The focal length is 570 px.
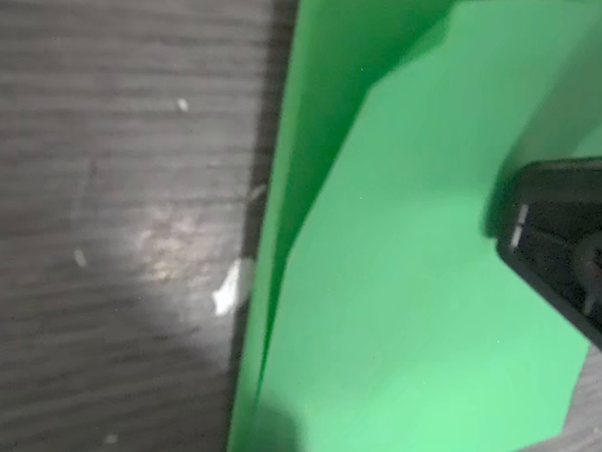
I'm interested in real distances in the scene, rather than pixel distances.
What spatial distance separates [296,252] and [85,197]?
31mm

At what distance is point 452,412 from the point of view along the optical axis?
0.400 ft

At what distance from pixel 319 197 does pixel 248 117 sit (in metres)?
0.017

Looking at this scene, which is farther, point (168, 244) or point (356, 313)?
point (356, 313)

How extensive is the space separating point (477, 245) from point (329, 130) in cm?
4.2

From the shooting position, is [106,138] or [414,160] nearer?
[106,138]

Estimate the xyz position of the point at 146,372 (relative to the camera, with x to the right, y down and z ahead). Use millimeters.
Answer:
(-21, 18, 79)

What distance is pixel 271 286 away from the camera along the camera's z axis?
0.275 feet

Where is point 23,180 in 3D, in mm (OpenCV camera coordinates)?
(-30, -5, 60)

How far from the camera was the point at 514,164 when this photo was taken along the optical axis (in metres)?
0.102

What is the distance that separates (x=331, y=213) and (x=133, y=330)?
0.103ft

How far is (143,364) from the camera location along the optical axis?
0.078 metres

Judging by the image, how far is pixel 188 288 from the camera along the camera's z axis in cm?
7.7

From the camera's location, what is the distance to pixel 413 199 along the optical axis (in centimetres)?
9.2

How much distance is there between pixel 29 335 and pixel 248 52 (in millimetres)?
41

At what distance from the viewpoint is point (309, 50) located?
7.1 cm

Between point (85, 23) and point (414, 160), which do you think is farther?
point (414, 160)

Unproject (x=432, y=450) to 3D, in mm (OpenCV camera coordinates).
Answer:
(27, 43, 124)

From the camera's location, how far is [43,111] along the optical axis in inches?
2.29

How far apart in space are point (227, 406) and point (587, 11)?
0.276 feet

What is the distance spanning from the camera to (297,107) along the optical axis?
74 millimetres
